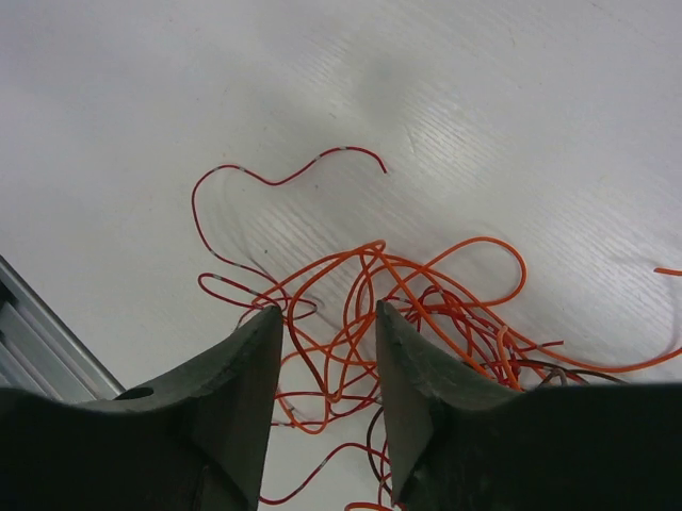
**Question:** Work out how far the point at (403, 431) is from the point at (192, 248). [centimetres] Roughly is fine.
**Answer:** 19 cm.

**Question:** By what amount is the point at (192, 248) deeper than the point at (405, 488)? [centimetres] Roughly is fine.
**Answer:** 16 cm.

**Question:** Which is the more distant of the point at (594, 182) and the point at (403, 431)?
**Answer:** The point at (594, 182).

